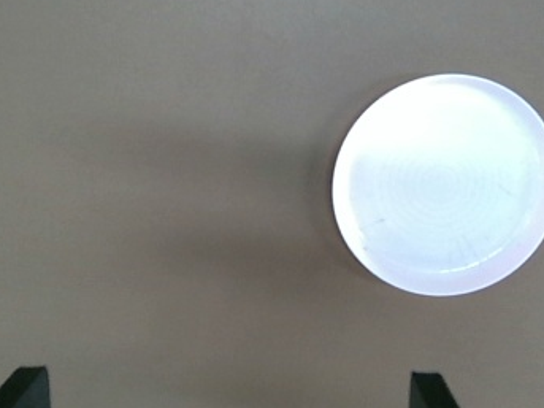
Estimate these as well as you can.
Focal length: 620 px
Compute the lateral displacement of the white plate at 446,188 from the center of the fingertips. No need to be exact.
0.16 metres right

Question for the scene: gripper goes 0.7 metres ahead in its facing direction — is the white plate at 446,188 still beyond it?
No

